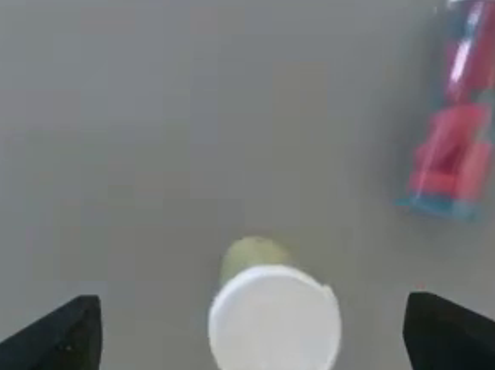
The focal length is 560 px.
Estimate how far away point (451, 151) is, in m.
0.144
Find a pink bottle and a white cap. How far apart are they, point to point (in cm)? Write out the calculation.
Pink bottle: pixel (477, 93), depth ≈ 14.1 cm
White cap: pixel (273, 331), depth ≈ 10.2 cm
Gap in the image plane ≈ 7.7 cm
Depth gap = 14.1 - 10.2 = 3.9 cm
Straight-line distance = √(gap in the image plane² + depth gap²) = √(7.7² + 3.9²) = 8.6 cm
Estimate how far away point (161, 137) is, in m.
0.160
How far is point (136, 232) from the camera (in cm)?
16.5
